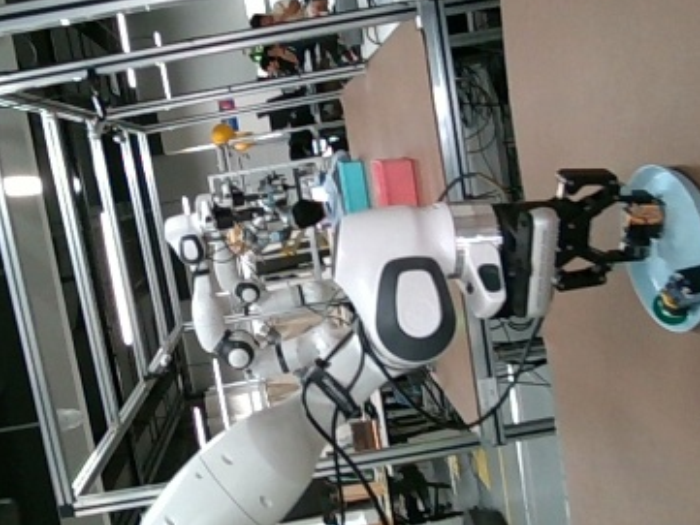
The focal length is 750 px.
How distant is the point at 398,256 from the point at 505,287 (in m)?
0.113

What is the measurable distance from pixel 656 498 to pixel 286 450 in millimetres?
558

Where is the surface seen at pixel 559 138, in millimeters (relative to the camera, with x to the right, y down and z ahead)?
(309, -185, 1137)

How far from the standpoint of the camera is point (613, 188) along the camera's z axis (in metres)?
0.827

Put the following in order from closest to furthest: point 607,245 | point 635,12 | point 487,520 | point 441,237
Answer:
point 487,520 → point 441,237 → point 635,12 → point 607,245

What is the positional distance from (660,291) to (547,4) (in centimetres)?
48.6

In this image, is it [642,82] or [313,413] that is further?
[642,82]

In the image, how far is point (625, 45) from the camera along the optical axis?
2.901 ft

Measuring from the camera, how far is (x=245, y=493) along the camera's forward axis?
0.701m

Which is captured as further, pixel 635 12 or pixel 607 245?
pixel 607 245

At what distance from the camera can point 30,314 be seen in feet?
6.426

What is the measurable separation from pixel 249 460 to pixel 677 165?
54.0 centimetres

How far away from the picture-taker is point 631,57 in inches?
34.59

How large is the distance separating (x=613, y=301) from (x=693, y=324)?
0.781ft

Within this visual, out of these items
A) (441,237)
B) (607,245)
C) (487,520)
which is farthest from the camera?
(607,245)

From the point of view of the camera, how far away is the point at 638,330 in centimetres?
98.5

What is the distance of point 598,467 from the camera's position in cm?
121.7

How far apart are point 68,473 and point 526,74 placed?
1613mm

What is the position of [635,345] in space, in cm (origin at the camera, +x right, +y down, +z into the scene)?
(36.7, 10.8, 99.9)

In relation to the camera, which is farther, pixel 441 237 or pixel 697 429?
pixel 697 429

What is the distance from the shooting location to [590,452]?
1236 mm

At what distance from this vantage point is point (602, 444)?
3.873 feet

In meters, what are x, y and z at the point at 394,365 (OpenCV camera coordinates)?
(0.040, 0.095, 0.704)
